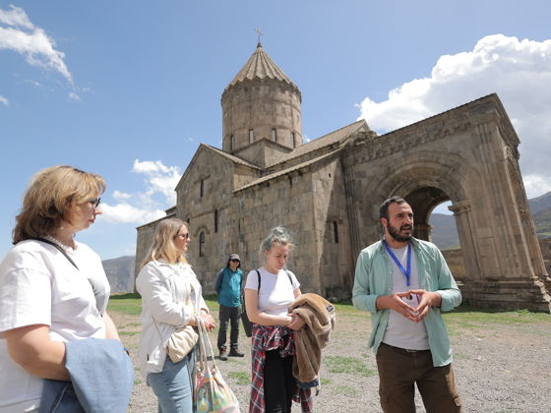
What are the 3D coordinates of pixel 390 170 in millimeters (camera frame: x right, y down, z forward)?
(4696, -1484, 12666)

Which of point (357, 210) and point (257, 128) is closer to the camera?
point (357, 210)

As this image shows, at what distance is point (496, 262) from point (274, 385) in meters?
10.2

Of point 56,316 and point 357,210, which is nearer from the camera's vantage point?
point 56,316

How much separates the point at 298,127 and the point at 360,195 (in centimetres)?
922

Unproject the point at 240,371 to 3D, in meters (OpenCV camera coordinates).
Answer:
(-0.52, 2.41, 4.43)

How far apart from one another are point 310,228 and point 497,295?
6.16m

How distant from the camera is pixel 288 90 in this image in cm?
2036

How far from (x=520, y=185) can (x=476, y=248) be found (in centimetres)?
514

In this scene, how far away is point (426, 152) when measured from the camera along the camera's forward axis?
11.7 meters

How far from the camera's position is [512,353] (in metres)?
5.12

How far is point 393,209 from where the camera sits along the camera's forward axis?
2.39 meters

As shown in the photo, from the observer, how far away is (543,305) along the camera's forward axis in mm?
8954

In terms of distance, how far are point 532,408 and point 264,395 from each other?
2.88 meters

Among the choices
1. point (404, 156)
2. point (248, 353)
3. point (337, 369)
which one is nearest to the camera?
point (337, 369)

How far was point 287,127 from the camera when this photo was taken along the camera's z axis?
65.3 ft

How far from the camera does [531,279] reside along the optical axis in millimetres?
9272

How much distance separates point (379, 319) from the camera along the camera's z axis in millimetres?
2285

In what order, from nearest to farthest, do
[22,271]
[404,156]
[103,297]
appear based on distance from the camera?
[22,271]
[103,297]
[404,156]

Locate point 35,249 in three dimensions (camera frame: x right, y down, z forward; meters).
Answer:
(-0.97, 0.17, 1.19)

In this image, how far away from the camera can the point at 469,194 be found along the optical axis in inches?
417

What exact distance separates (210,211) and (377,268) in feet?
48.6

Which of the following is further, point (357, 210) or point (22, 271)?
point (357, 210)
